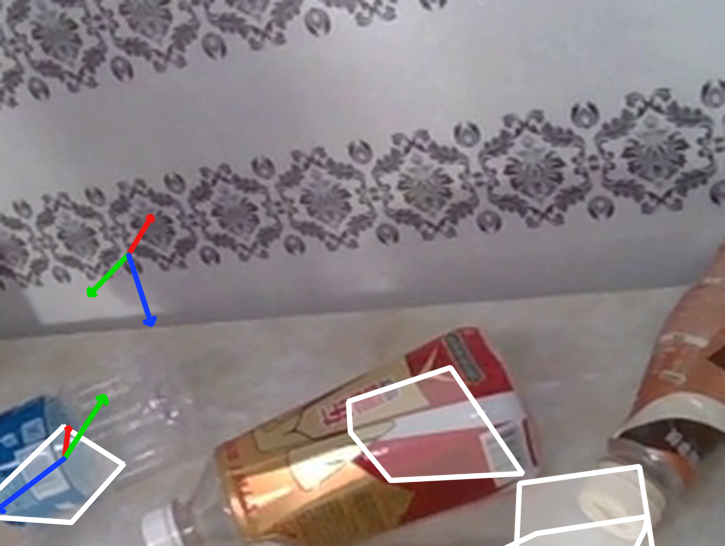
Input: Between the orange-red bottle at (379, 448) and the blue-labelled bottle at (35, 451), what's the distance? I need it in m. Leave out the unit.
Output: 0.196
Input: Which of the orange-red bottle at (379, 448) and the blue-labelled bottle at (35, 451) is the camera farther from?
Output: blue-labelled bottle
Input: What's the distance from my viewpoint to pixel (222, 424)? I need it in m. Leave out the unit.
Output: 0.550
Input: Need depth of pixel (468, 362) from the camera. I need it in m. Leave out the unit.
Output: 0.435
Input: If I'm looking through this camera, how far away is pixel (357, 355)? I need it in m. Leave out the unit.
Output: 0.563
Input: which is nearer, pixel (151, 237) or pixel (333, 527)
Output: pixel (333, 527)
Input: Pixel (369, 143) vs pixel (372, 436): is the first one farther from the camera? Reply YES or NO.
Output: YES
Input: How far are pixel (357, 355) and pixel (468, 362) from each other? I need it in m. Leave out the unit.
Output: 0.138
